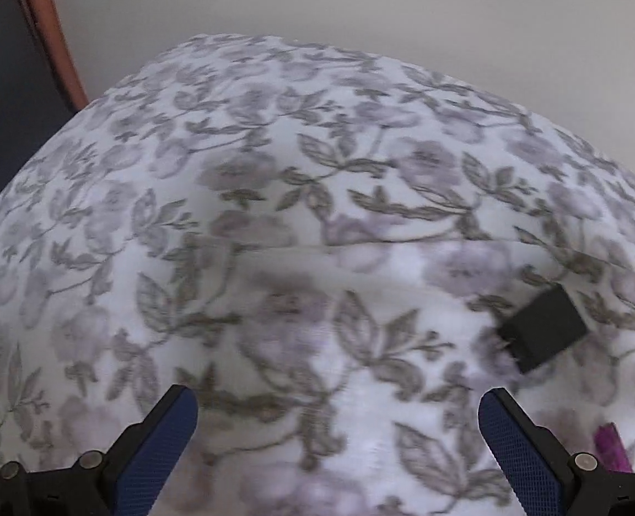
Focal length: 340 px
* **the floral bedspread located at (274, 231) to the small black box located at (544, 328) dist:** 199 mm
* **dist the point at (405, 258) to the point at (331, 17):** 407 mm
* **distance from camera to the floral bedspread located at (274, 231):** 251 mm
